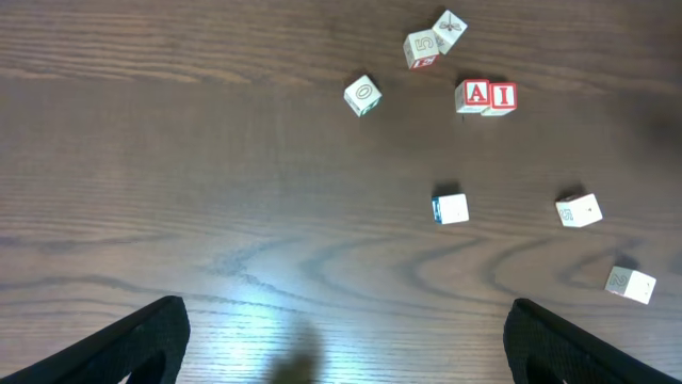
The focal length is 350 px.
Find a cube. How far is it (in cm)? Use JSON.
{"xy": [420, 47], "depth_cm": 38.8}
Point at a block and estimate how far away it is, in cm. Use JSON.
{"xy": [360, 94], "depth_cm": 38.4}
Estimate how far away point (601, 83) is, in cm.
42.6
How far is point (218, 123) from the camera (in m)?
0.407
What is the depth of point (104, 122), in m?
0.403
